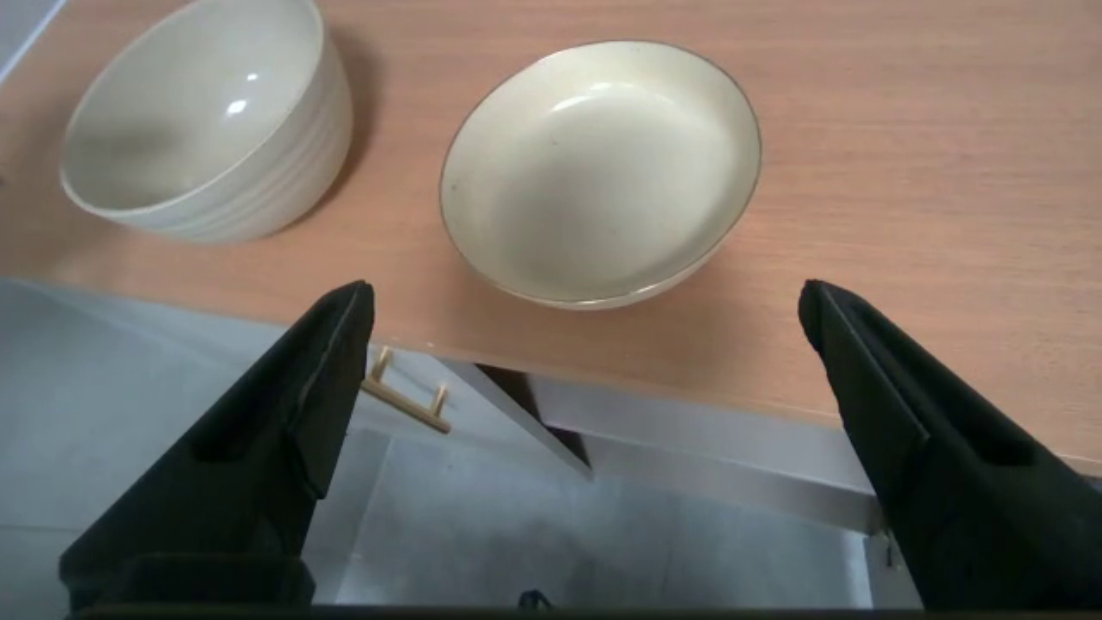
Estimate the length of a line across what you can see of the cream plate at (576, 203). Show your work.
Physical size: about 15.2 cm
Endpoints: (511, 291), (689, 53)
Size in pixels = sqrt((689 - 511)^2 + (291 - 53)^2) = 297 px
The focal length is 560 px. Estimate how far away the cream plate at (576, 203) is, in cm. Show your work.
Depth = focal length * physical size / size in pixels = 560 * 15.2 / 297 = 28.7 cm
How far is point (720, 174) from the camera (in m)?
0.271
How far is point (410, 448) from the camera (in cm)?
108.2
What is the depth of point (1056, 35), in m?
0.281
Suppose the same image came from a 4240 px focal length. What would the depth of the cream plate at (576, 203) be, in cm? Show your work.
Depth = focal length * physical size / size in pixels = 4240 * 15.2 / 297 = 217.0 cm
